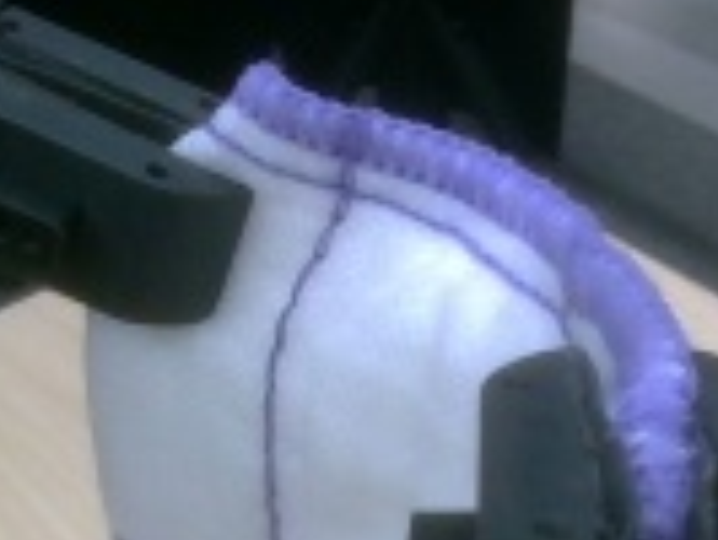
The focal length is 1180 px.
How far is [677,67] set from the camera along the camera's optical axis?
6.773 feet

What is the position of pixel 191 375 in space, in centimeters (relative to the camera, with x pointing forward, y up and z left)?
(16.1, -1.4, 2.2)

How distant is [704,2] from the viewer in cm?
226.9

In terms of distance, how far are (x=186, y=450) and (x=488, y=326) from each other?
0.057 metres

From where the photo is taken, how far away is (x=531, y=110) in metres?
1.580

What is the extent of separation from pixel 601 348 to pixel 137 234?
0.072 m

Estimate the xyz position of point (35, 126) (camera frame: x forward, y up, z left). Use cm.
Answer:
(15.0, 1.7, 3.8)

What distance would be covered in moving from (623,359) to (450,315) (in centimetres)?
3.3

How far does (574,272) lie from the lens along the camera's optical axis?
0.373 ft

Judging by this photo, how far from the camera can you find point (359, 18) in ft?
5.305

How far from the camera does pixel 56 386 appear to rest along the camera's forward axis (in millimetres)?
553

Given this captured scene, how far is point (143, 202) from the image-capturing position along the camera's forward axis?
0.151m

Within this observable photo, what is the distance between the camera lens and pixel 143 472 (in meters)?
0.169

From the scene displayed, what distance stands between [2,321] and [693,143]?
1.486 metres

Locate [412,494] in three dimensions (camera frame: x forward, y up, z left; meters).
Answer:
(0.133, -0.026, -0.007)

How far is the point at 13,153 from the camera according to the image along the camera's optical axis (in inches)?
5.98

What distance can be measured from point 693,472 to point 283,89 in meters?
0.082
